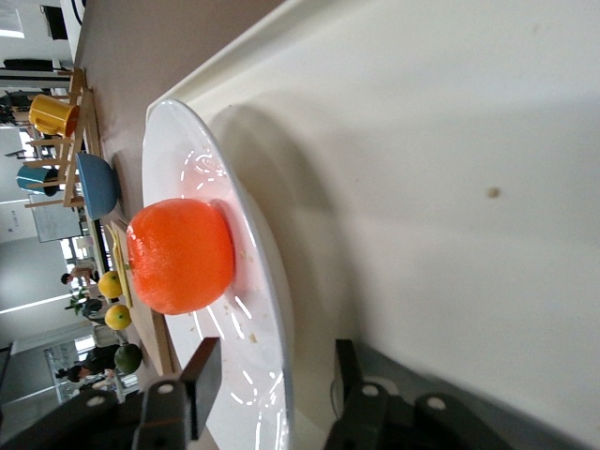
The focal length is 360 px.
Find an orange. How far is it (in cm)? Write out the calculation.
Pixel: (181, 254)
Opposite edges: (171, 198), (192, 311)
Apparent span = sqrt((192 - 171)**2 + (311 - 198)**2) = 115 px
Actual span ~ 6.5 cm
Distance = focal length * actual span / apparent span = 360 * 6.5 / 115 = 20.3 cm
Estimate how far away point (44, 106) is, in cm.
69.0
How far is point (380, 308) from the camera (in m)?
0.13
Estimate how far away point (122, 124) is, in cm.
51.0
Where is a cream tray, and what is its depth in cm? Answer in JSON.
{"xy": [422, 142], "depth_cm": 10.0}
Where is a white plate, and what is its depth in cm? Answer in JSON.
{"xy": [187, 169], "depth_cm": 23.2}
